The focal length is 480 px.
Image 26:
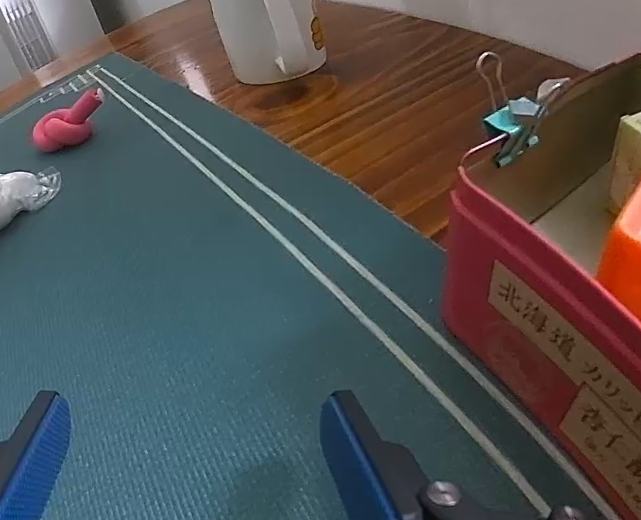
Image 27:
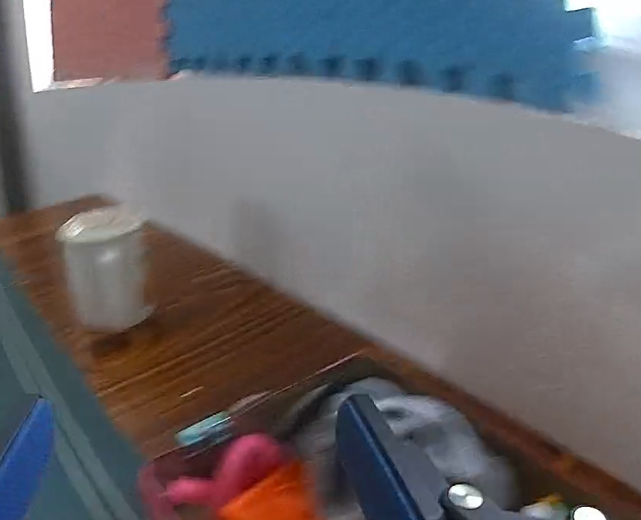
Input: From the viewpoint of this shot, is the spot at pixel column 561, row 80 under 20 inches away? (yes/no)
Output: yes
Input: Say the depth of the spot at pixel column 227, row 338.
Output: about 17.6 inches
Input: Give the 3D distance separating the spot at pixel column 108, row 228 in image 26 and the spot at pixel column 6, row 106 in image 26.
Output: about 17.2 inches
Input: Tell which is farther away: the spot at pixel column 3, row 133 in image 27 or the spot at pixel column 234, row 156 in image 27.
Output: the spot at pixel column 3, row 133 in image 27
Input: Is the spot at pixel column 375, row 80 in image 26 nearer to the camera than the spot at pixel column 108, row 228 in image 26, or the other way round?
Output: the spot at pixel column 108, row 228 in image 26
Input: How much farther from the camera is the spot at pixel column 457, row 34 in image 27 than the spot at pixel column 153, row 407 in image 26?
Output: 6.5 inches
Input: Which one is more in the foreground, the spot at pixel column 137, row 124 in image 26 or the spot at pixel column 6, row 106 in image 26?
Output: the spot at pixel column 137, row 124 in image 26
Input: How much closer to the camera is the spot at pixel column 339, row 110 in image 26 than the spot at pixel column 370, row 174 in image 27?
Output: 3.2 inches
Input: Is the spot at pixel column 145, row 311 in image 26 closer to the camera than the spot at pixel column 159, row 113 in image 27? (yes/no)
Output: yes
